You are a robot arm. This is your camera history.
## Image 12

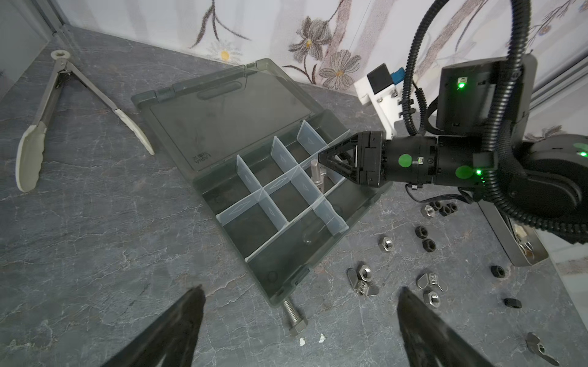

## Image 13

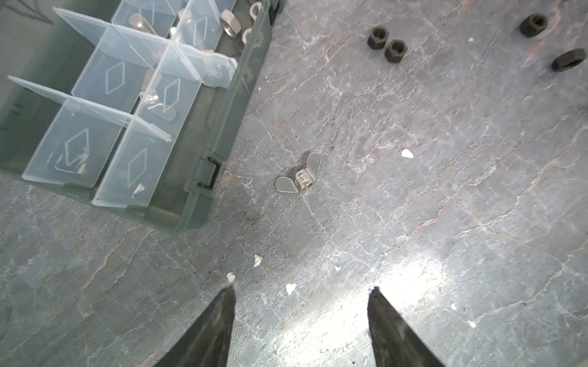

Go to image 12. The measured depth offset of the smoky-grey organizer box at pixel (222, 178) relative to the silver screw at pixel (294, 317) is 0.047 meters.
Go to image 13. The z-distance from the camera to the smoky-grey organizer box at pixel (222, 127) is 0.185 meters.
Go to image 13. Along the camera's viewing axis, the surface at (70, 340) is 0.195 meters out.
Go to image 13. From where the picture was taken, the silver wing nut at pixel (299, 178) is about 0.212 meters away.
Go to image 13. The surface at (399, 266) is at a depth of 0.204 meters.
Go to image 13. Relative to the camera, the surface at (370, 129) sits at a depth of 0.230 meters.
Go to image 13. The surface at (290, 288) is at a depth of 0.202 meters.
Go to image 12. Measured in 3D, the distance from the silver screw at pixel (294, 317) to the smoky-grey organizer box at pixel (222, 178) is 0.223 meters.
